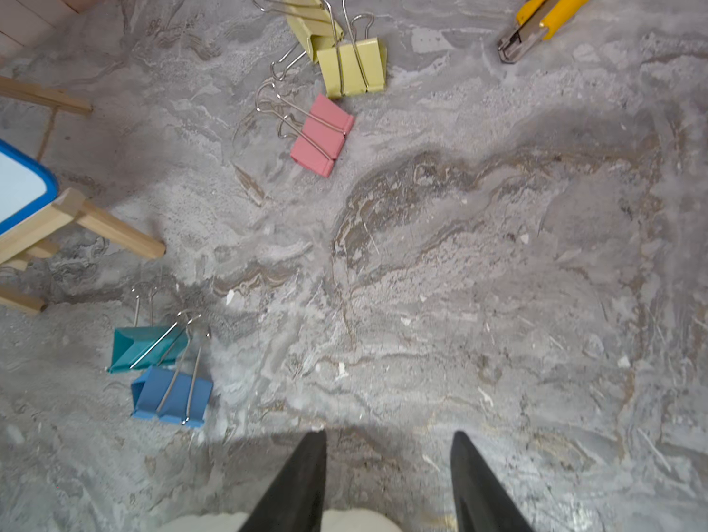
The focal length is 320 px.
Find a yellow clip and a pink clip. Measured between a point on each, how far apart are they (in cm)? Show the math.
Yellow clip: pixel (373, 52), depth ≈ 24.0 cm
Pink clip: pixel (328, 137), depth ≈ 25.0 cm
Offset across the image ≈ 6.6 cm
Depth offset = 25.0 − 24.0 = 1.0 cm
Total distance = √(offset across the image² + depth offset²) = √(6.6² + 1.0²) = 6.7 cm
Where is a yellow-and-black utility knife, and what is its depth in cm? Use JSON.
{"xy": [534, 28], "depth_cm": 21.0}
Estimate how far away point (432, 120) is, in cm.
24.0
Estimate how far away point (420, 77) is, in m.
0.25
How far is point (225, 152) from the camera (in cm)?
30.0
